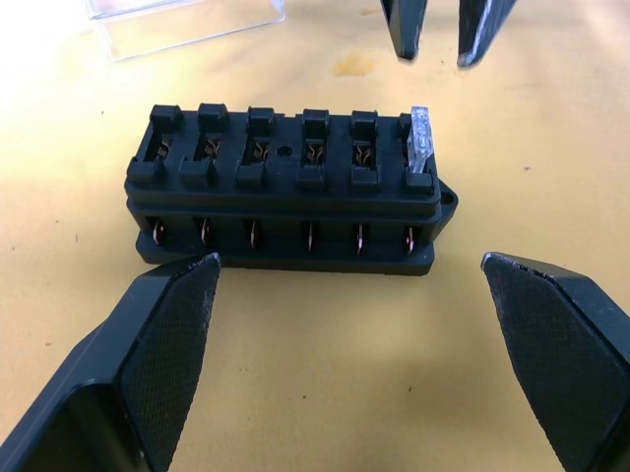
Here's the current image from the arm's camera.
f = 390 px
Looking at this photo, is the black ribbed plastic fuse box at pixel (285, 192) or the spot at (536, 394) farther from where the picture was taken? the black ribbed plastic fuse box at pixel (285, 192)
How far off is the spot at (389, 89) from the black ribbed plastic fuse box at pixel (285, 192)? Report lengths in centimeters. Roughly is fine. 9 cm
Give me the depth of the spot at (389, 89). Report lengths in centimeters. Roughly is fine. 17 cm
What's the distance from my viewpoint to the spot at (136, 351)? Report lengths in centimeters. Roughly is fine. 6 cm
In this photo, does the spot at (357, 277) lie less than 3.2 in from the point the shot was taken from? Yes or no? no
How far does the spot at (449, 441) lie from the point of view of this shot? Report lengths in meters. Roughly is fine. 0.10 m
